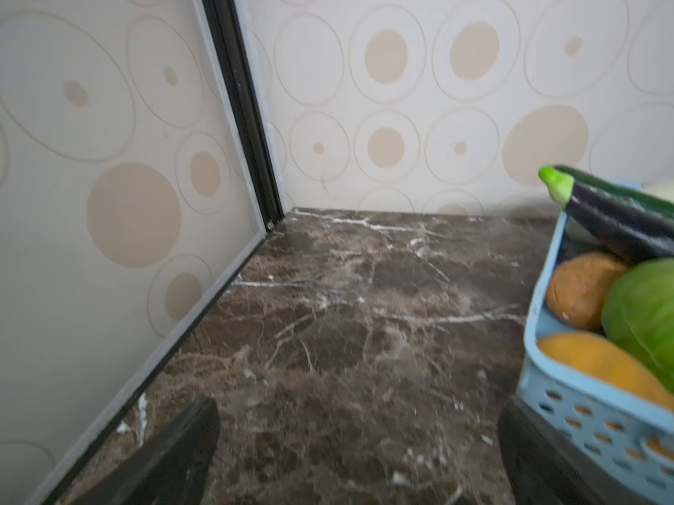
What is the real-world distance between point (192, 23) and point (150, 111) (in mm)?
136

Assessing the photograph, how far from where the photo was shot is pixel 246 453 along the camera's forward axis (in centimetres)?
21.4

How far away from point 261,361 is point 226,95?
362 millimetres

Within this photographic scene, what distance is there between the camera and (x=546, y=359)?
0.492 feet

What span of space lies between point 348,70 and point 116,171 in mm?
306

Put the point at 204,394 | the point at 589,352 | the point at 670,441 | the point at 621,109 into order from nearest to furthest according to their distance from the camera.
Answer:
the point at 670,441
the point at 589,352
the point at 204,394
the point at 621,109

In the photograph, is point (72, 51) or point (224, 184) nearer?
point (72, 51)

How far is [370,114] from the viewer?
42.3 cm

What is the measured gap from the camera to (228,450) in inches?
8.56

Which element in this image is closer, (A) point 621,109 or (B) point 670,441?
(B) point 670,441

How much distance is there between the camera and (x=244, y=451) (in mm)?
216

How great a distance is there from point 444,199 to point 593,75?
0.743ft

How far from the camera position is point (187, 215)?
15.15 inches

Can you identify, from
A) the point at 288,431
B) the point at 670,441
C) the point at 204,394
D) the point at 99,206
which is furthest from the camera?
the point at 99,206

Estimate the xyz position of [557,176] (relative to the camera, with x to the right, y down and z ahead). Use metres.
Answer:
(0.213, -0.068, 0.256)

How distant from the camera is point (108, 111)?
286mm

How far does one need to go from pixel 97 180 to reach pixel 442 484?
0.37 metres

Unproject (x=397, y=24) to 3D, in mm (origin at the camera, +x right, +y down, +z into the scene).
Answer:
(79, -274, 357)

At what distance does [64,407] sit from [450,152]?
51.7 centimetres

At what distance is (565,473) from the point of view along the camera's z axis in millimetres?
59

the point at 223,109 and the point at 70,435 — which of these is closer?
the point at 70,435

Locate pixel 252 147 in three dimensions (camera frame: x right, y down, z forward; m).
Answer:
(-0.134, -0.159, 0.469)

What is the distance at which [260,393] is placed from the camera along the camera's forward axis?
250 millimetres
